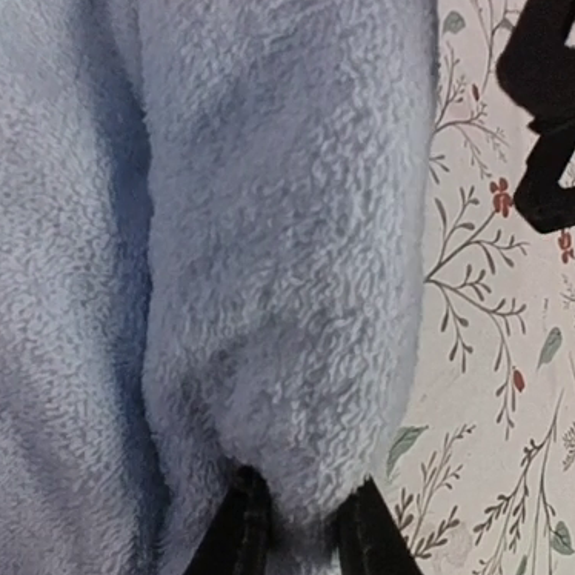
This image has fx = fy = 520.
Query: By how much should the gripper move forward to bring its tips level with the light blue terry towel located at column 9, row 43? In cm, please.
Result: Estimated 3.7 centimeters.
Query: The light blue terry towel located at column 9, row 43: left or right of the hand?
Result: Left, no doubt.
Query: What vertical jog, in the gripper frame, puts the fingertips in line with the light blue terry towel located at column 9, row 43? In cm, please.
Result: Shift 8.0 centimeters up.
